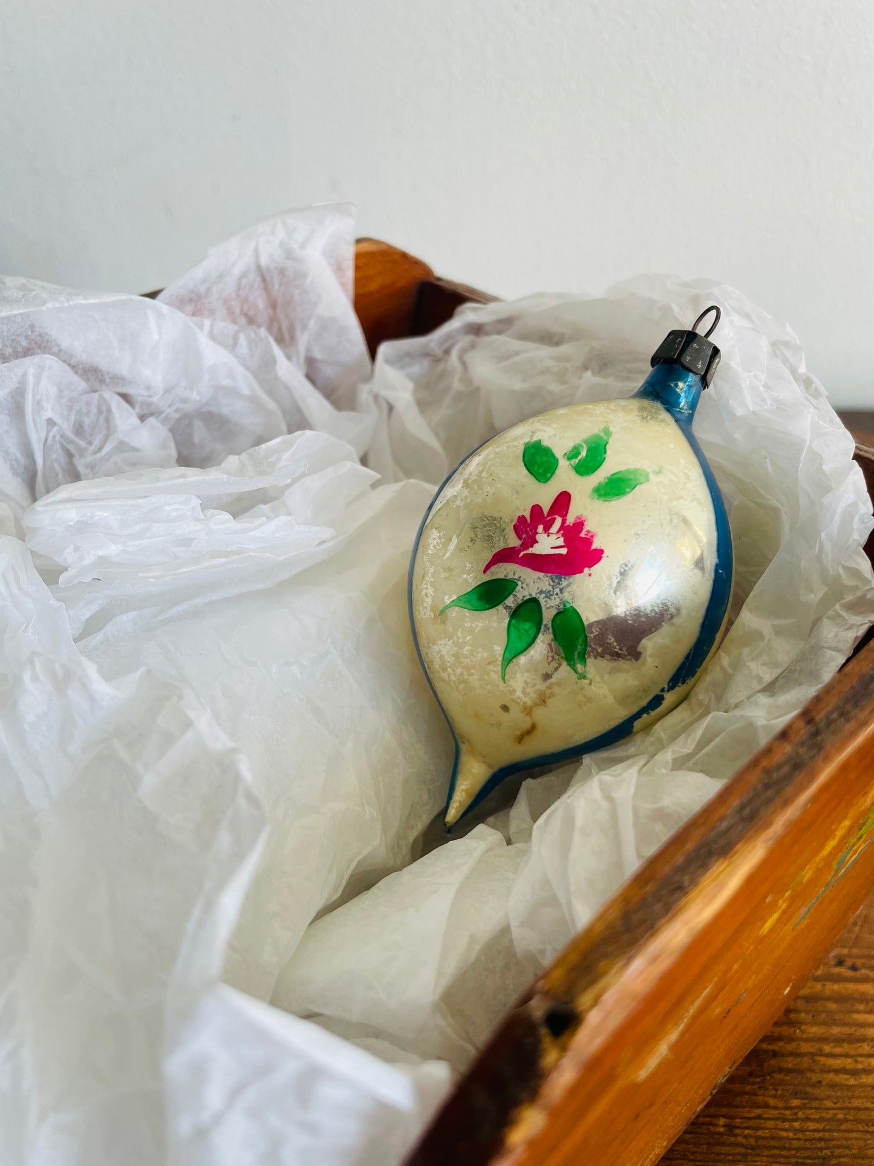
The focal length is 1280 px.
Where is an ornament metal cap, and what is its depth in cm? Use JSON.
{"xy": [691, 348], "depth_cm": 22.6}
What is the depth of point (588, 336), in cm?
27.1
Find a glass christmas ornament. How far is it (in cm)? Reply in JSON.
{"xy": [573, 576], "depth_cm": 20.9}
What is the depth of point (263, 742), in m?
0.22
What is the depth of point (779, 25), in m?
0.30
